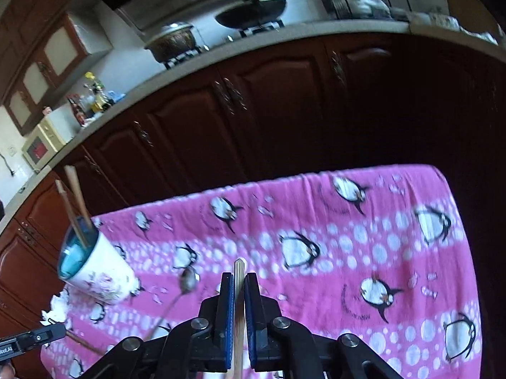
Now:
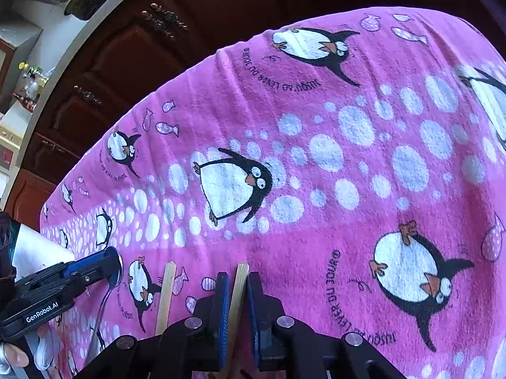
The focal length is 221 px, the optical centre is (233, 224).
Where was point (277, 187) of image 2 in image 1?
[322, 256]
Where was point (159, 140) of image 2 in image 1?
[258, 216]
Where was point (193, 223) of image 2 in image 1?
[274, 266]
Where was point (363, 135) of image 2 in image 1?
[362, 238]
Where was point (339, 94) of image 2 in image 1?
[356, 218]
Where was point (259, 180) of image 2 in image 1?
[313, 251]
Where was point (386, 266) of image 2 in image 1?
[365, 291]
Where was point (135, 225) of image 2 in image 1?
[224, 261]
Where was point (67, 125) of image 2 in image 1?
[114, 152]
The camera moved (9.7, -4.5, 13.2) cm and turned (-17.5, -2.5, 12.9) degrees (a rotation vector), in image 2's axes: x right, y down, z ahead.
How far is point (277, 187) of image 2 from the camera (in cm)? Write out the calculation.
Match in image 1: (322, 256)
Lens distortion: too large to triangulate
Estimated depth: about 12.4 cm
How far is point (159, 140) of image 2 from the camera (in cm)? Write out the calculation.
Match in image 1: (258, 216)
Lens distortion: too large to triangulate
Estimated depth: about 16.8 cm
